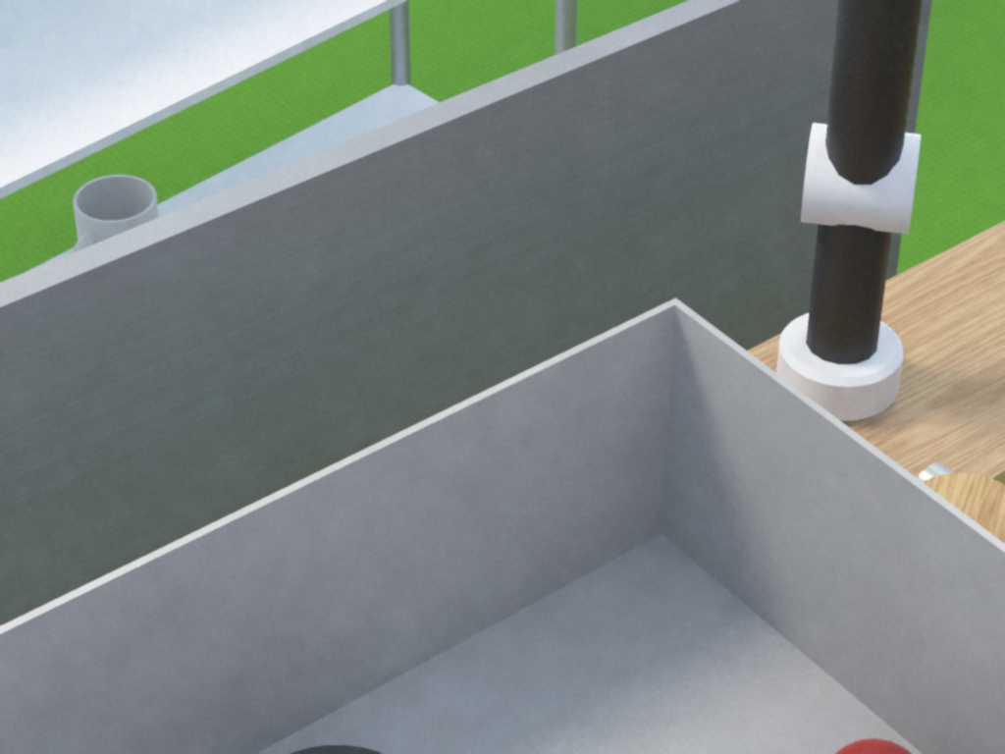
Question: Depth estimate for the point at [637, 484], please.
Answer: 1.39 metres.

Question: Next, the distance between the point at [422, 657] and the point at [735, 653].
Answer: 0.17 metres.

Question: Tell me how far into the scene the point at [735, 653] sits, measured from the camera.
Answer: 1.36 metres.

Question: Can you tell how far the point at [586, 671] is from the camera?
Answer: 1.35 metres.

